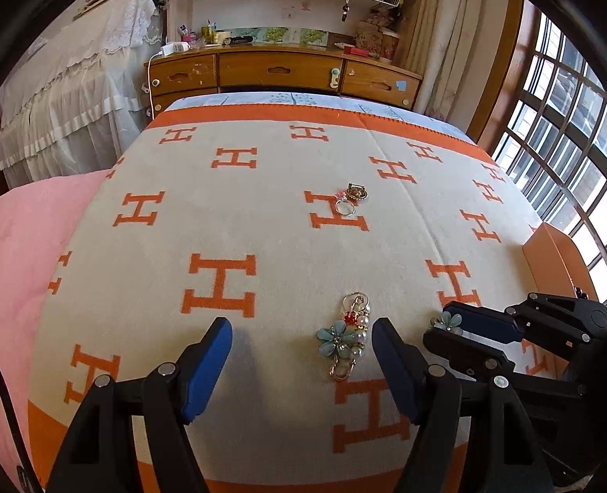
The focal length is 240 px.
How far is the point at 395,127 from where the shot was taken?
0.351m

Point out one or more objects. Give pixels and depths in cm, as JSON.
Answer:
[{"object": "wooden dresser", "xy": [281, 73], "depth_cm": 76.9}, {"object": "pink stone", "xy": [344, 206], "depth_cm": 20.0}, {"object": "pearl keychain", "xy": [348, 339], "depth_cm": 11.4}]

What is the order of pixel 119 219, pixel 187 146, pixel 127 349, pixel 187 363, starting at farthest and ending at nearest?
pixel 187 146 → pixel 119 219 → pixel 127 349 → pixel 187 363

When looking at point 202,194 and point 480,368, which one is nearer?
point 480,368

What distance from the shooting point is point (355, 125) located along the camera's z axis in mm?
324

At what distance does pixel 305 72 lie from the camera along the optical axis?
76.5 cm

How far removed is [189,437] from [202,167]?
0.226m

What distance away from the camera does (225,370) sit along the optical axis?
11.0 centimetres

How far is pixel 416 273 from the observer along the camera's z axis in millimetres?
164

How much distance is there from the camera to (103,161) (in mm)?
843

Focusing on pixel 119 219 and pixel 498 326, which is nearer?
pixel 498 326

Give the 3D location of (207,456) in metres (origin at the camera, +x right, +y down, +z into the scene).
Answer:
(-0.048, 0.104, 0.078)

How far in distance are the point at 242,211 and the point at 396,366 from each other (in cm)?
15.2

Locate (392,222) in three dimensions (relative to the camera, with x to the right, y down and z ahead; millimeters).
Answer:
(76, -21, 195)

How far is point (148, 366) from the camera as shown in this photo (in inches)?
4.05

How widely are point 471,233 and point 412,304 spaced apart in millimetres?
126

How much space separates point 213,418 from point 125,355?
6.6cm

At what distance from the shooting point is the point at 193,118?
302 mm
